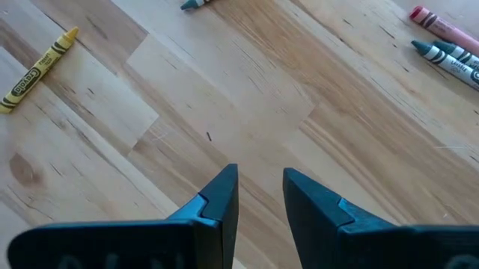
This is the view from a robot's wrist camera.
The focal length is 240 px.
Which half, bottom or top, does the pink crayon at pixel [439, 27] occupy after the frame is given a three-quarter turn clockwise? Top.
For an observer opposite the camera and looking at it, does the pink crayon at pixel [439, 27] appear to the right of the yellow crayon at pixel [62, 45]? No.
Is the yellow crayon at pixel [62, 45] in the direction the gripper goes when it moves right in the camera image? No.
